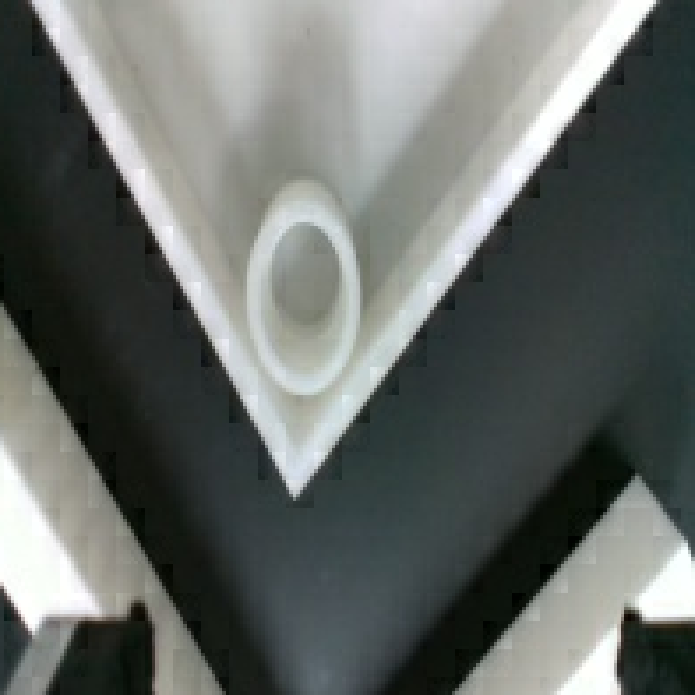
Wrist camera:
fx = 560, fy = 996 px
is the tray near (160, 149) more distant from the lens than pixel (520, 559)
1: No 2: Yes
1
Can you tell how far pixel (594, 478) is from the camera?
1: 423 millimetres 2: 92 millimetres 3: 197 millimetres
3
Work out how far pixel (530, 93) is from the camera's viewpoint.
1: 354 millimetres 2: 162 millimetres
2
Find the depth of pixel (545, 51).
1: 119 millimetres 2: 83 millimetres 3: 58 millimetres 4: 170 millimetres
4
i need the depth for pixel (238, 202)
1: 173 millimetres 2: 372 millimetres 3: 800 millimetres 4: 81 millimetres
1
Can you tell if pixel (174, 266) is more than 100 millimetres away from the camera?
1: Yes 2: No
1
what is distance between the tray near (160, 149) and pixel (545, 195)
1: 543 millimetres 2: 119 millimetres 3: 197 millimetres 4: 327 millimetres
2
